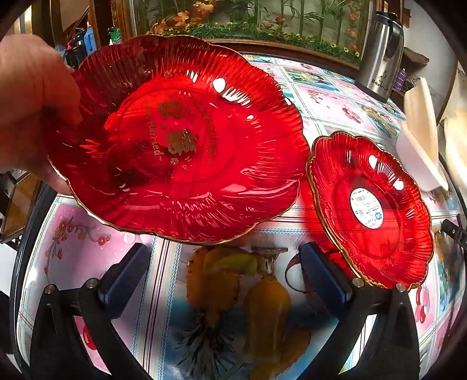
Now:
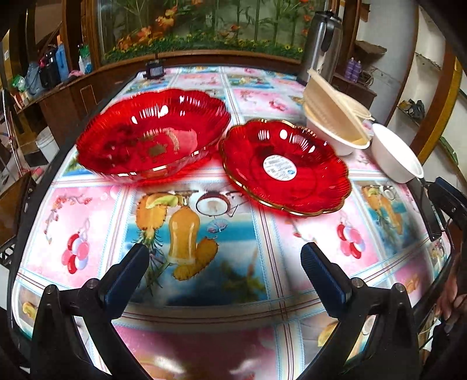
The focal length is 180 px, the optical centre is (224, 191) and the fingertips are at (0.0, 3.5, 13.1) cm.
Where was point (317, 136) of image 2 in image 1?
[403, 168]
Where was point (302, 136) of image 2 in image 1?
[389, 164]
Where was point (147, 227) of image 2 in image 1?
[208, 309]
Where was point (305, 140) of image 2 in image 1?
[392, 172]
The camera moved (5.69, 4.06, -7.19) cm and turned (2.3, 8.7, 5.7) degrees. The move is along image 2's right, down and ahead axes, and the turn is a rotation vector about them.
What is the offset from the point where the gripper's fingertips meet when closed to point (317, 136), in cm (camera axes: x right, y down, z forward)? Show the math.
Same point in image 1: (403, 168)
Lens distortion: too large to triangulate
Estimated depth ~ 23.2 cm
Right of the camera ~ 13.8 cm
Down from the camera ~ -8.1 cm
Offset = (right, down, depth) - fingertips = (13.8, -8.1, 23.2) - (0.0, 3.5, 13.1) = (13.8, -11.6, 10.1) cm
Is that point where the fingertips would close? no
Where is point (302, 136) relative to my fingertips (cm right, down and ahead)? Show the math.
Same point in image 1: (389, 164)
Lens distortion: too large to triangulate
Estimated depth ~ 23.4 cm
Right of the camera ~ 11.2 cm
Down from the camera ~ -8.0 cm
Offset = (right, down, depth) - fingertips = (11.2, -8.0, 23.4) - (0.0, 3.5, 13.1) = (11.2, -11.5, 10.3) cm
Is that point where the fingertips would close? no
